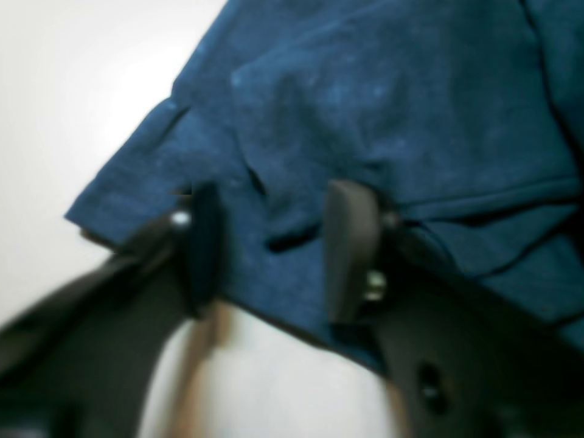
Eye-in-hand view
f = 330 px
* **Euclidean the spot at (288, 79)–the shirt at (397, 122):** 1.6 inches
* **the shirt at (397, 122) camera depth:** 4.6 inches
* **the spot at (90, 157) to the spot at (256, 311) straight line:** 3.2 inches
